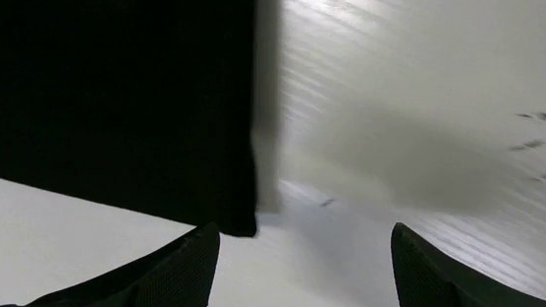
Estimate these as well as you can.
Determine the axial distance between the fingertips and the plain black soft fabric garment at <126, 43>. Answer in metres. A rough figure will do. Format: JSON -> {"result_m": 0.07}
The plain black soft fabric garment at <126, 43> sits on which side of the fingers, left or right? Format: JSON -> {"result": "left"}
